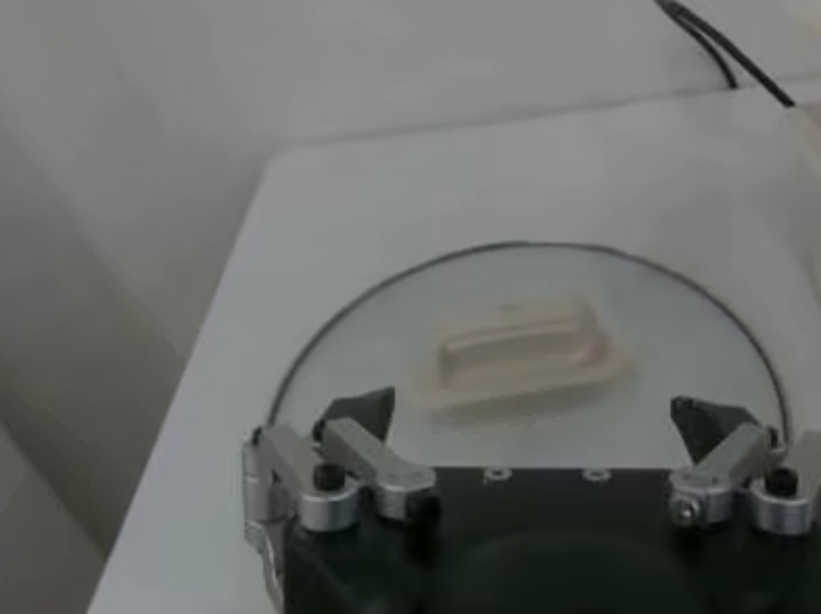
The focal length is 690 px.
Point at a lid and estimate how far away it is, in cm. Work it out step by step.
Location: (627, 318)
Endpoints: (301, 355), (763, 355)
Apparent size = 763 - 301 = 462 px
True size: about 27.3 cm
Depth = focal length * true size / apparent size = 690 * 27.3 / 462 = 40.8 cm
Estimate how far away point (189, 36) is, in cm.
58.5
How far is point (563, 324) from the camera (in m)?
0.347
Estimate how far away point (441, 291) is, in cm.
45.4
